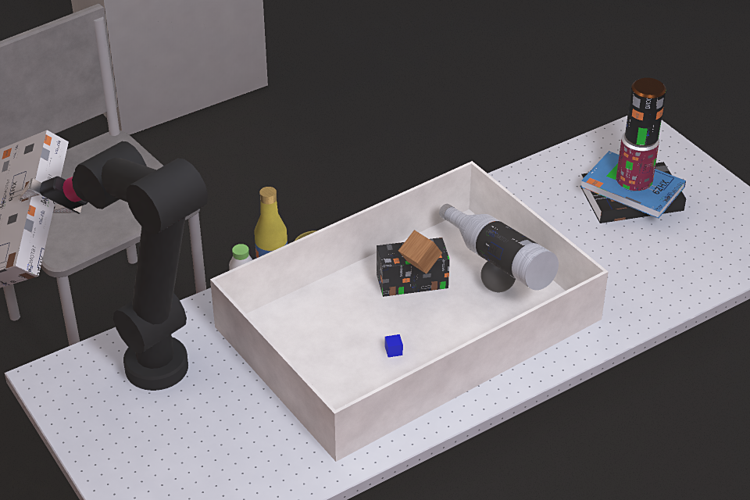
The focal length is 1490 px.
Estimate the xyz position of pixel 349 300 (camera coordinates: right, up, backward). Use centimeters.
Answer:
(-4.8, -9.5, -281.5)

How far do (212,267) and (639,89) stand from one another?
1.767 meters

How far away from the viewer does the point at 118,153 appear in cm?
256.5

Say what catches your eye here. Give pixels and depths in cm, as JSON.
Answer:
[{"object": "bottle", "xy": [505, 248], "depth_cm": 271.0}, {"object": "can", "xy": [636, 165], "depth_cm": 293.9}]

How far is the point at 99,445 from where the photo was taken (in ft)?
8.355

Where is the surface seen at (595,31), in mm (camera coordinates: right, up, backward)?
(772, 764, -5209)

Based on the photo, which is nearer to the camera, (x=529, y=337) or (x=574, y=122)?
(x=529, y=337)

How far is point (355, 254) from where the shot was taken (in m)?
2.882

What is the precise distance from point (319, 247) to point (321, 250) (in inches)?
0.45

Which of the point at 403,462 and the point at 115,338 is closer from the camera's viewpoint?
the point at 403,462

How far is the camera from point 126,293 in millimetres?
4201

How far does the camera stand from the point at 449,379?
2587 mm

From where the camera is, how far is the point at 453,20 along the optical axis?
5.262 metres

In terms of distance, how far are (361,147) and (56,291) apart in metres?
1.088

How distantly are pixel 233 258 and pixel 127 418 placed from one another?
36.2 centimetres

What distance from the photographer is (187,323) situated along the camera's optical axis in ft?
9.092

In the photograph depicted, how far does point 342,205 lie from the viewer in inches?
176.94

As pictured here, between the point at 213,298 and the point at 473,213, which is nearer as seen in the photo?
the point at 213,298
